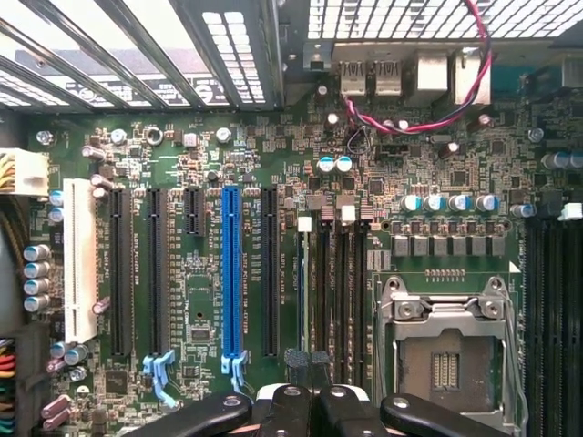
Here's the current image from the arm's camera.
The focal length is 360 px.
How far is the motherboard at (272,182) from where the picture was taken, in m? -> Roughly 0.198 m.
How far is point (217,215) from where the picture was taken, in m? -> Roughly 0.199 m.
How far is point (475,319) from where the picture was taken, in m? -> Roughly 0.190 m.
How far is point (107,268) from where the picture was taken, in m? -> Roughly 0.200 m.
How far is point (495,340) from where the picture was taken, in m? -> Roughly 0.195 m.
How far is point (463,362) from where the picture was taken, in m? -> Roughly 0.195 m.
